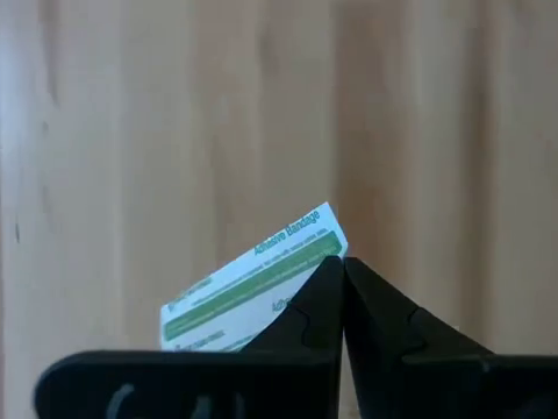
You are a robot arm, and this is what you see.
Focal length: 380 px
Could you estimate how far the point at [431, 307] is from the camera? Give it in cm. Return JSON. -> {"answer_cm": 20.1}
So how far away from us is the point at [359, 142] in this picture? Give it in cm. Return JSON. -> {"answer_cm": 20.9}
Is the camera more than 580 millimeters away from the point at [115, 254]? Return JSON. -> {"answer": false}
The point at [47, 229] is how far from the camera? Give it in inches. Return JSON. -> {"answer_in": 10.1}
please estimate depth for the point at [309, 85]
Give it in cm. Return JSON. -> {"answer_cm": 21.6}
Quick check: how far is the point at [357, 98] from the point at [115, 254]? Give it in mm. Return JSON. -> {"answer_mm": 176}
